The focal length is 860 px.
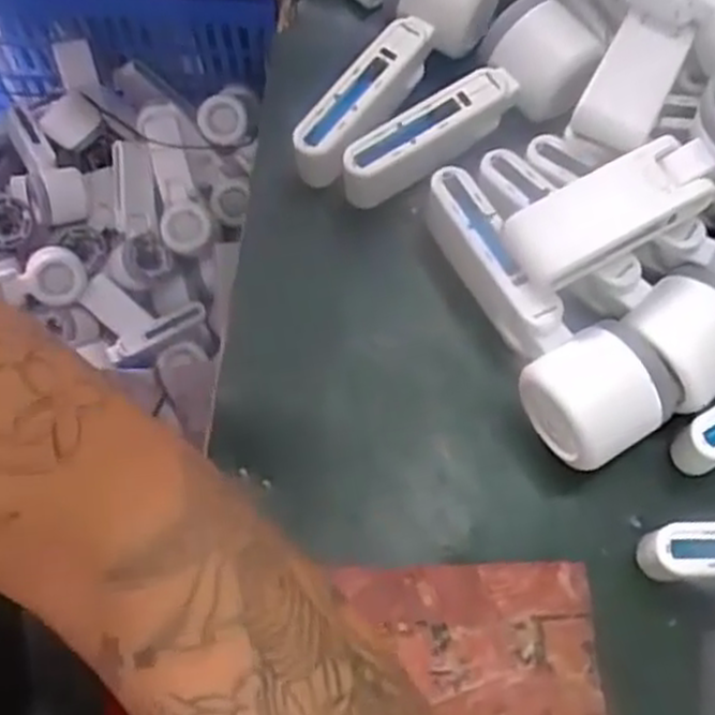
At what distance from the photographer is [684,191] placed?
0.399 m

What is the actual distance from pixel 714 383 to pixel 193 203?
0.628 meters

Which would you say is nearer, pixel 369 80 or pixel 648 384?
pixel 648 384

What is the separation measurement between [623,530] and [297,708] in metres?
0.213

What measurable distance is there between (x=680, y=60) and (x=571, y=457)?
0.749 ft

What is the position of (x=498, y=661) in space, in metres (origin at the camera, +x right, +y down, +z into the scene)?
(0.059, 0.125, 0.360)

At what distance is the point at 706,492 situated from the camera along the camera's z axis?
425mm

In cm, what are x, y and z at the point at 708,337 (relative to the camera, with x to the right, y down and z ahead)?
(17.0, -1.0, 40.5)

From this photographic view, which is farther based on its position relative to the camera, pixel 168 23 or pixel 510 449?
pixel 168 23

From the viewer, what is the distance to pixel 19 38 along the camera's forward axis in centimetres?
89.8

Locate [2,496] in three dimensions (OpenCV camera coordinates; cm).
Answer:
(-9.8, 3.8, 24.9)

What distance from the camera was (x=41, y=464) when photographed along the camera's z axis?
0.820 feet

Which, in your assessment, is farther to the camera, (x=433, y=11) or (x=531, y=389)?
(x=433, y=11)

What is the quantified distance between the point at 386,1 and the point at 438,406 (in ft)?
0.773

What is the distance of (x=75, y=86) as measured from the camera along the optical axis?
0.936 metres

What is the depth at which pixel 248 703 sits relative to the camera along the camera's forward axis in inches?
10.42

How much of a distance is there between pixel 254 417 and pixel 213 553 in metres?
0.182

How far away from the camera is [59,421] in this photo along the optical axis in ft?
0.836

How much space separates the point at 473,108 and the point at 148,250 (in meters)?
0.540

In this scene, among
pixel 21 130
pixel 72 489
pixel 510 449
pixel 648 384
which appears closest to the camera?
pixel 72 489

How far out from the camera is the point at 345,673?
0.912ft

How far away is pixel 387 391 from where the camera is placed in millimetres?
445

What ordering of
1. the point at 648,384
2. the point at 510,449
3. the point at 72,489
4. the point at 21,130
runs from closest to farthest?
the point at 72,489 < the point at 648,384 < the point at 510,449 < the point at 21,130
